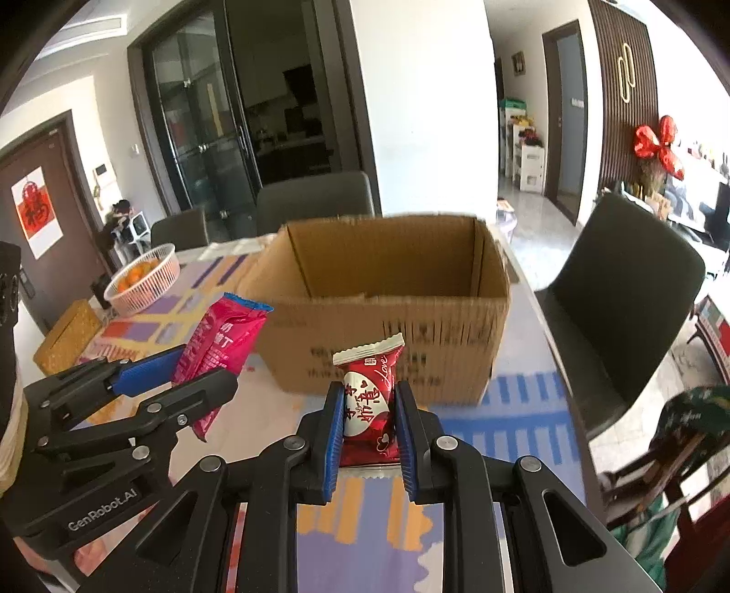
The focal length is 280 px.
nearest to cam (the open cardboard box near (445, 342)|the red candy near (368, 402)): the red candy
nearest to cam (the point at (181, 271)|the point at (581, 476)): the point at (581, 476)
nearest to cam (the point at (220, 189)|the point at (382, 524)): the point at (382, 524)
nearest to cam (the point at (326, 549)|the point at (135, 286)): the point at (326, 549)
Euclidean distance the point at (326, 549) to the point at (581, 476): 255 mm
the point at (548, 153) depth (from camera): 2373 mm
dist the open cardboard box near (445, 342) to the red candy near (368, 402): 122 mm
